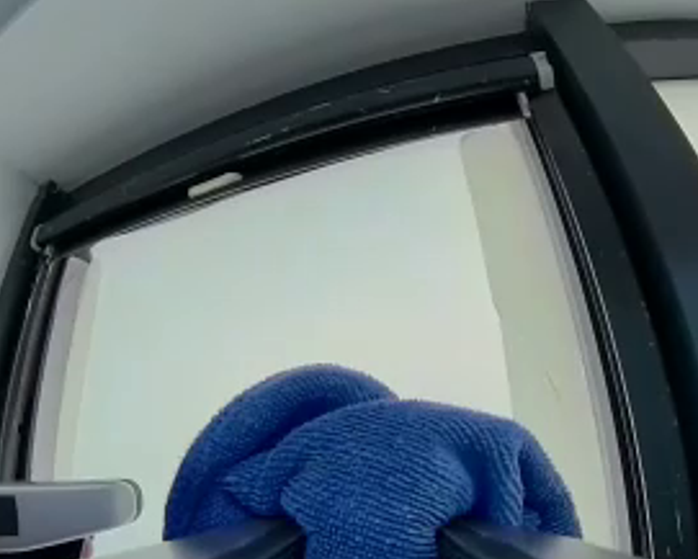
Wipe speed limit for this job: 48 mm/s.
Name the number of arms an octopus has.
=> Eight
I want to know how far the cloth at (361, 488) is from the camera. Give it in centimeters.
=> 9.1 centimeters
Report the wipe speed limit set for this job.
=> 48 mm/s
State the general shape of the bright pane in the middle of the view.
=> Roughly rectangular
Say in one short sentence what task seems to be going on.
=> The gripper seems to be wiping a window with a cloth.
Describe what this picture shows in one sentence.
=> A gripper holds a bunched-up blue cloth in front of a bright, dark-framed window with a dark roller fitting across its top.
